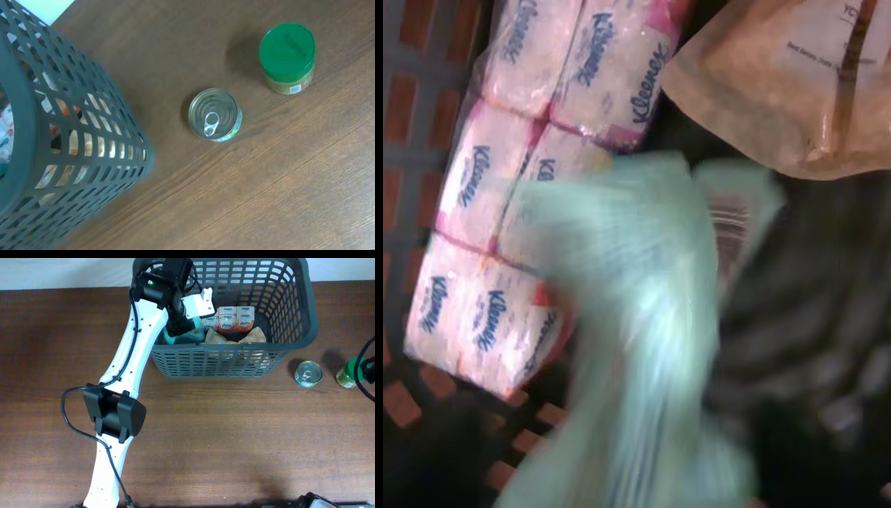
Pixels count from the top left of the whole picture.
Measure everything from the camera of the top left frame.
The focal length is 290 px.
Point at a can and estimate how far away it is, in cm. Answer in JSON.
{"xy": [215, 114], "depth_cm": 42.0}
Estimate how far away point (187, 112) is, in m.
0.47
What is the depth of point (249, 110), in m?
0.44
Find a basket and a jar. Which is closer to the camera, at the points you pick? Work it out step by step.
Basket: at (67, 116), depth ~ 27.1 cm
Jar: at (288, 56), depth ~ 34.2 cm
Compare the depths: 27.1 < 34.2
Answer: basket
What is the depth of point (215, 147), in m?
0.45
